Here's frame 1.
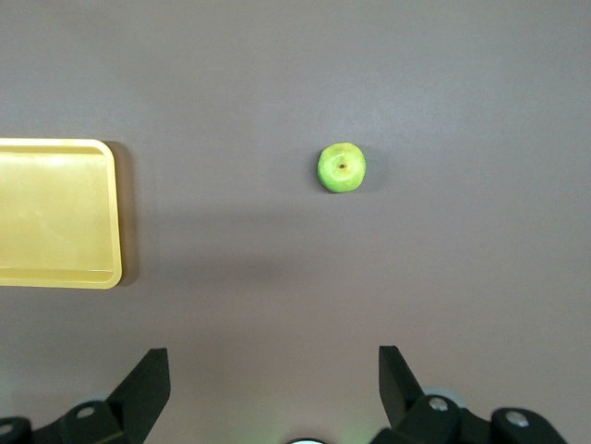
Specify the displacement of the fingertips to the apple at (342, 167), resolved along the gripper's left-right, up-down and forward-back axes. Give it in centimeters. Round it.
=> right 8 cm, up 10 cm, forward 39 cm
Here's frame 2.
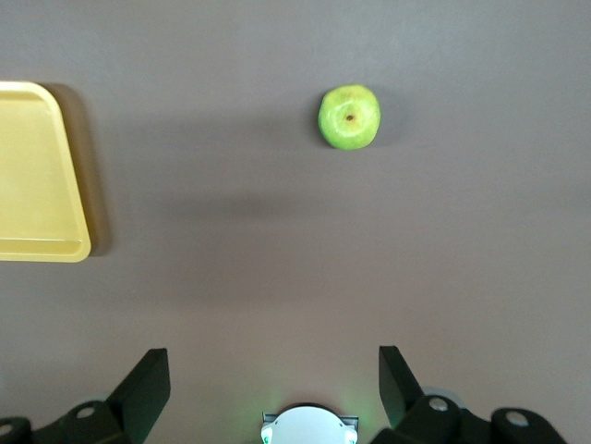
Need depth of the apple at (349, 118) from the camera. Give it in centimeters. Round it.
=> 41 cm
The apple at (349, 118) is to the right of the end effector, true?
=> yes
